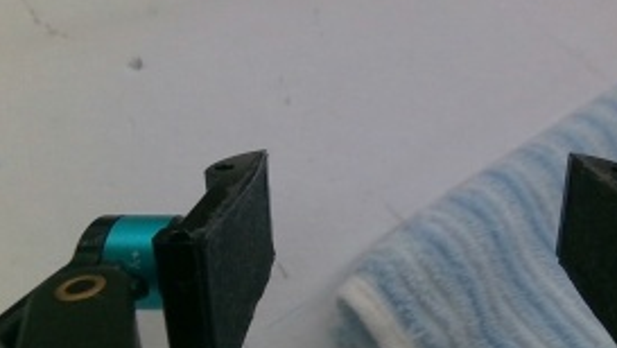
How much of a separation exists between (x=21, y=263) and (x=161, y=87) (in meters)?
0.077

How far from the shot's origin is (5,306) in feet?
0.447

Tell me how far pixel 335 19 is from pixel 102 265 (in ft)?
0.602

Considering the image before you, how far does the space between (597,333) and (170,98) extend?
166 millimetres

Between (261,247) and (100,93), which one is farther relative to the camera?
(100,93)

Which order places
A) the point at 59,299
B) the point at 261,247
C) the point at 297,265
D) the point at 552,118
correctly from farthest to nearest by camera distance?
1. the point at 552,118
2. the point at 297,265
3. the point at 261,247
4. the point at 59,299

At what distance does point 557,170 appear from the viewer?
17.0cm

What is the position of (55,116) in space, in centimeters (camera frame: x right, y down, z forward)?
(-8.5, -2.0, 17.7)

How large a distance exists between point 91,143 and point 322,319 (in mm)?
96

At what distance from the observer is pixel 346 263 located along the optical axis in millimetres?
153

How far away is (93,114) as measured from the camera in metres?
0.179

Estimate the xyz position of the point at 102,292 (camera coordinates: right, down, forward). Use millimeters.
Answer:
(-26, 15, 67)

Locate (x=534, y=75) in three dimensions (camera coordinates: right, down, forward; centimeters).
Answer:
(10.8, -4.7, 22.2)

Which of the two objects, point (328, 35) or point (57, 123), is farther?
point (328, 35)

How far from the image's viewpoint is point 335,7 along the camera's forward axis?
236 mm

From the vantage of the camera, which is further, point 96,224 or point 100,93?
point 100,93

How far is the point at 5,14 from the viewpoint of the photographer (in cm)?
20.6

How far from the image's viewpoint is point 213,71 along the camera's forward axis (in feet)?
0.652

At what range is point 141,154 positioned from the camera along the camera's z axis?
0.170 metres

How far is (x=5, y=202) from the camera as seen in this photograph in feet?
0.508

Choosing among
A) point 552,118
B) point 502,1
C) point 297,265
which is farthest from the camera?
point 502,1

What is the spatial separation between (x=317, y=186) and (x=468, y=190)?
0.051 m

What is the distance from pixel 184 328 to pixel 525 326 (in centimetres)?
11.3
